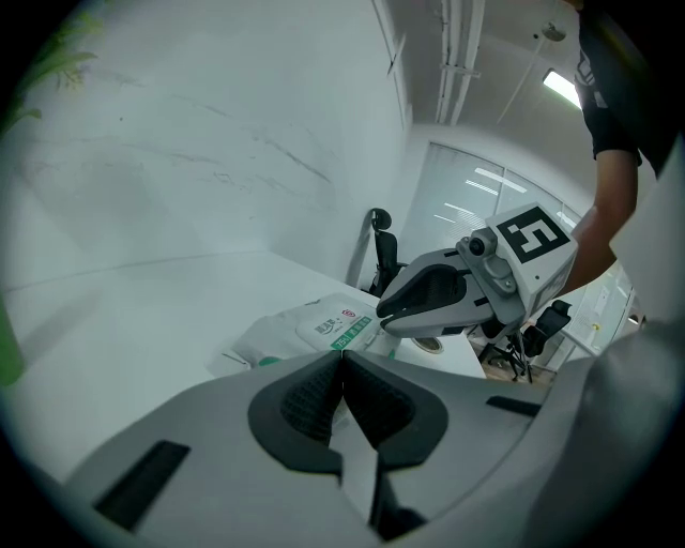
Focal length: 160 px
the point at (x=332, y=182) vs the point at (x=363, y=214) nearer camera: the point at (x=332, y=182)
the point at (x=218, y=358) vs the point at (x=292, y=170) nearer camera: the point at (x=218, y=358)
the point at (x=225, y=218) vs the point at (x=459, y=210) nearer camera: the point at (x=225, y=218)
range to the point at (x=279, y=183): 448 mm
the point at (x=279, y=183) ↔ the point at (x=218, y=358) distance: 492 mm
